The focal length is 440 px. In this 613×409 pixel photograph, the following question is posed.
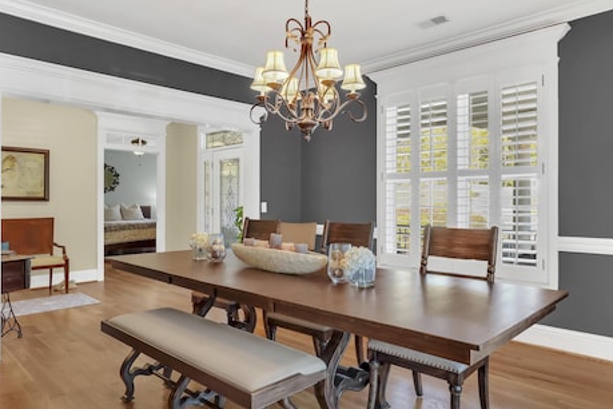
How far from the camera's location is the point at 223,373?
1.75 metres

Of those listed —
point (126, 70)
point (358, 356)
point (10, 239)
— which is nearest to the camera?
point (358, 356)

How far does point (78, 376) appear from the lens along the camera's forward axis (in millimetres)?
2960

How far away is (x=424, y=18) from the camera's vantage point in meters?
3.58

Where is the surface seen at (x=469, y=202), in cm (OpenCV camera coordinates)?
(147, -2, 393)

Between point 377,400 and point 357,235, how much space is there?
109 centimetres

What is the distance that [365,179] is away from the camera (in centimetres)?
484

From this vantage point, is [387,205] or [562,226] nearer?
[562,226]

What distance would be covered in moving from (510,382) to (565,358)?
788 millimetres

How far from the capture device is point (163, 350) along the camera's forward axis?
2.08m

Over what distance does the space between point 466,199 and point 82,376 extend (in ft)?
10.9

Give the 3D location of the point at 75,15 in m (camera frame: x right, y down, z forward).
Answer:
(-1.84, -1.51, 3.61)

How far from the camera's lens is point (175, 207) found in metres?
7.86

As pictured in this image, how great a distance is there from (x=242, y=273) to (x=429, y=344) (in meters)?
1.26

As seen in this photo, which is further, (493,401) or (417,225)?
(417,225)

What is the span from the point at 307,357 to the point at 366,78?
11.9ft

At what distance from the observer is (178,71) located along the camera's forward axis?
14.4 ft

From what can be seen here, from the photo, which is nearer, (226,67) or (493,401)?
(493,401)

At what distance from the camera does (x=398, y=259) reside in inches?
175

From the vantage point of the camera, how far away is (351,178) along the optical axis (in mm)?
4971

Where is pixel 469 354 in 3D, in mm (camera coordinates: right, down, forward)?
(451, 416, 1198)

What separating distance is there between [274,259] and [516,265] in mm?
2379

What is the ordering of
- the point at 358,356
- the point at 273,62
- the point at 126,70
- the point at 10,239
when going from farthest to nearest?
1. the point at 10,239
2. the point at 126,70
3. the point at 358,356
4. the point at 273,62
